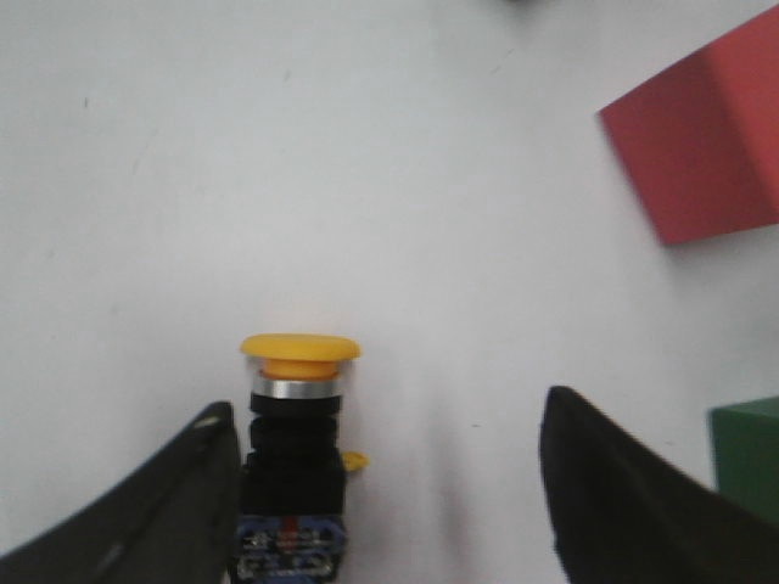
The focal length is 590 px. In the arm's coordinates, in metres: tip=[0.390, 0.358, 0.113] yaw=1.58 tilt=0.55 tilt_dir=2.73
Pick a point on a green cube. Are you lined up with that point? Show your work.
Green cube: at (745, 428)
Going straight down, the gripper lands at: (334, 410)
Gap right in the image ≈ 0.143 m
Gap up in the image ≈ -0.011 m
Image right, in the arm's axes = (cos(yaw), sin(yaw)) = (cos(1.58), sin(1.58)) = (-0.009, 1.000)
Image up, in the arm's axes = (-sin(yaw), cos(yaw)) = (-1.000, -0.009)
Move = gap right × image right + gap up × image up = 0.143 × (-0.009, 1.000) + (-0.011) × (-1.000, -0.009) = (0.010, 0.143) m
New position = tip + move = (0.390, 0.358) + (0.010, 0.143) = (0.400, 0.501) m
Distance to move = √(0.010² + 0.143²) = 0.143 m
Lined up (within 0.02 m)? 0.143 ≥ 0.02, so no
